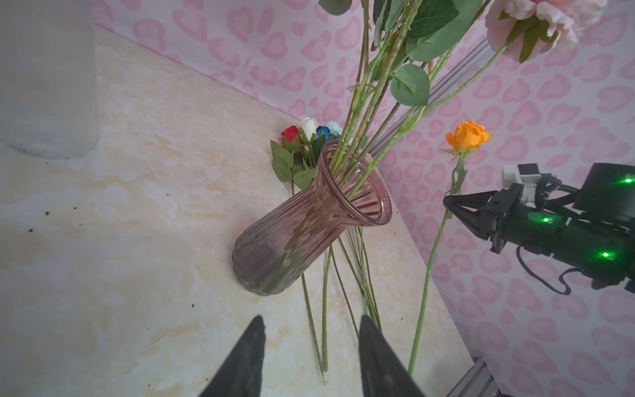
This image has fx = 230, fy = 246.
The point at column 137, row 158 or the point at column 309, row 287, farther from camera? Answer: point at column 309, row 287
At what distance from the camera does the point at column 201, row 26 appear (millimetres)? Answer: 470
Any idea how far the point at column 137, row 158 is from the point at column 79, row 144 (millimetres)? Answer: 60
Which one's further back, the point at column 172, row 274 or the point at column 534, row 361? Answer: point at column 534, row 361
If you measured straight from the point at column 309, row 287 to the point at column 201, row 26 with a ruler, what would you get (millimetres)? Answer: 541
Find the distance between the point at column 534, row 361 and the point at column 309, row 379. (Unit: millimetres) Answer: 636
